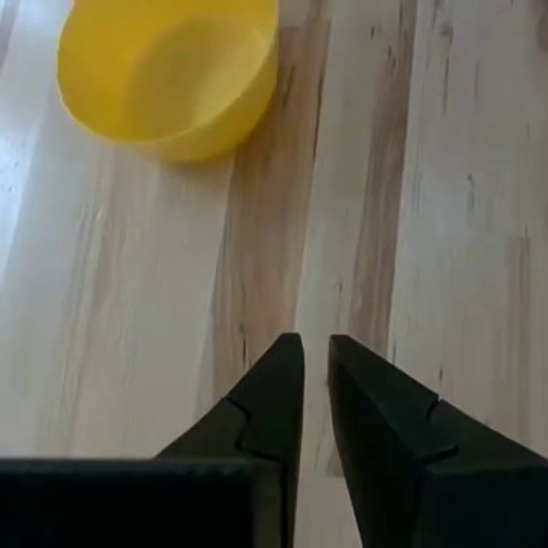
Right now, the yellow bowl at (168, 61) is 0.246 m from the gripper tips.
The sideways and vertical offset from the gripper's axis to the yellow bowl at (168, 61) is 0.071 m left and 0.078 m up.
